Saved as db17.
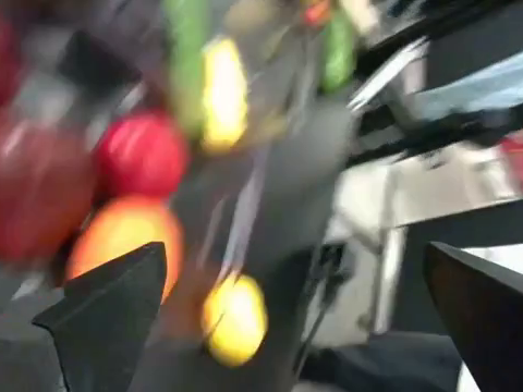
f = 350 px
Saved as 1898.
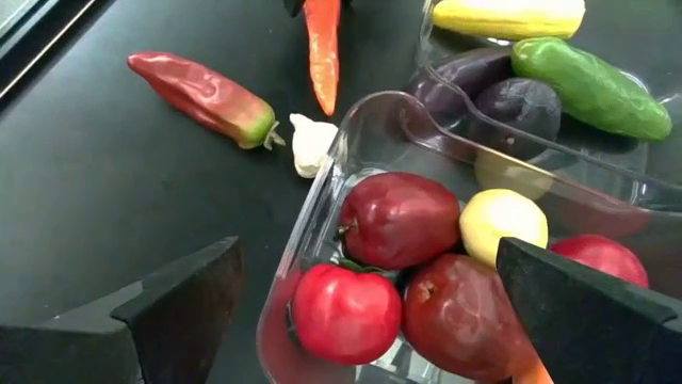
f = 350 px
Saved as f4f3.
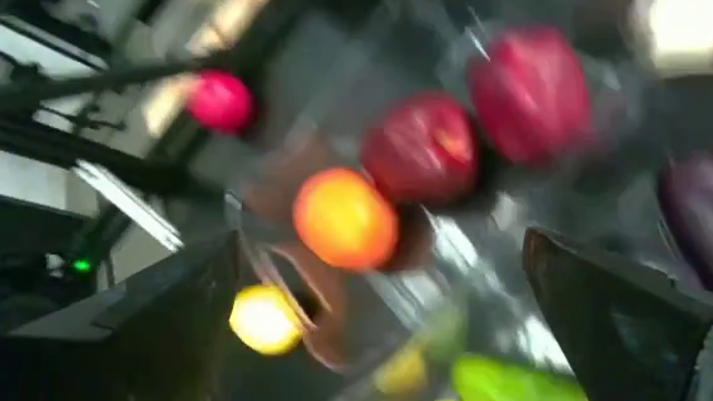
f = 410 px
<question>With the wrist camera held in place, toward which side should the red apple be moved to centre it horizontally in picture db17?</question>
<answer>Right</answer>
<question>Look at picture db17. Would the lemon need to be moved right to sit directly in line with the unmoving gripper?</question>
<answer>Yes</answer>
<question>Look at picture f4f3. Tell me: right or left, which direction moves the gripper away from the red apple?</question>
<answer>Left</answer>
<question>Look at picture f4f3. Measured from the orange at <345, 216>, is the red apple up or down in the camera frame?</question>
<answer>Up</answer>
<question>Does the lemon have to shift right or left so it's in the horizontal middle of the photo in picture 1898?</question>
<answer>Left</answer>
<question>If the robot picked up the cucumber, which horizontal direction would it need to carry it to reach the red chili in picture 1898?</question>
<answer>Left</answer>
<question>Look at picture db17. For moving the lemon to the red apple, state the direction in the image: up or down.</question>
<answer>Up</answer>
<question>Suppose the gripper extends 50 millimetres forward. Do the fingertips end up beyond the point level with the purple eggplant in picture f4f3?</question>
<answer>No</answer>
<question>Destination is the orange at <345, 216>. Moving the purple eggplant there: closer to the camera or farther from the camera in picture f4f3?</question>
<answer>Farther</answer>
